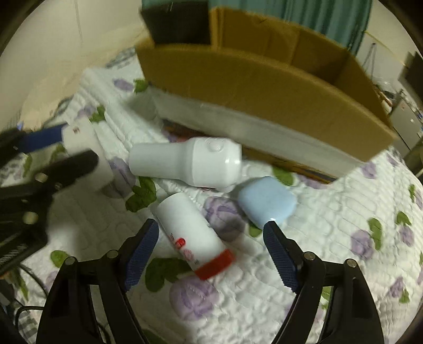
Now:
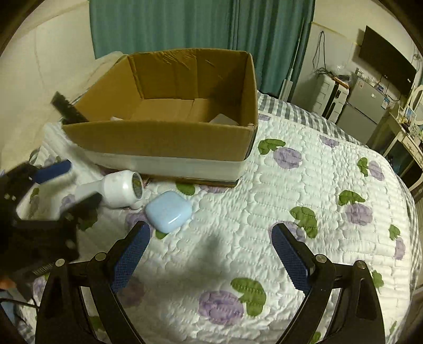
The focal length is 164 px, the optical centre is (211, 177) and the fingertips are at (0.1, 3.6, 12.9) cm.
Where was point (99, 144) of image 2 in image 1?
[198, 87]
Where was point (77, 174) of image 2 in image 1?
[128, 131]
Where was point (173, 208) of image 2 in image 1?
[278, 198]
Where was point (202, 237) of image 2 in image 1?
[300, 237]
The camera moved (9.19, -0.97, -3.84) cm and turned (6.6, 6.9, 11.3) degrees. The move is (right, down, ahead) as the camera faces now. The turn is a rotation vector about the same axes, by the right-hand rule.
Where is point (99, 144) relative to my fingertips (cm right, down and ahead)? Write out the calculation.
Match in image 1: (198, 87)
Lens distortion: too large to triangulate
Depth by eye: about 14.3 cm
Right of the camera: about -12.1 cm
Down from the camera: about -3.6 cm
From the fingertips = (right, down, depth) - fingertips = (-12.1, -3.6, 14.3) - (0.1, 3.6, 12.9) = (-12.2, -7.2, 1.4) cm
Between the fingers? no
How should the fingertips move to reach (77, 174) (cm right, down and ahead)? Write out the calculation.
Match in image 1: (128, 131)
Lens distortion: too large to triangulate
Depth by eye: about 19.7 cm
Right of the camera: about -21.6 cm
Down from the camera: about -0.5 cm
From the fingertips = (right, down, depth) - fingertips = (-21.6, -0.5, 19.7) - (0.1, 3.6, 12.9) = (-21.7, -4.1, 6.8) cm
Between the fingers? no
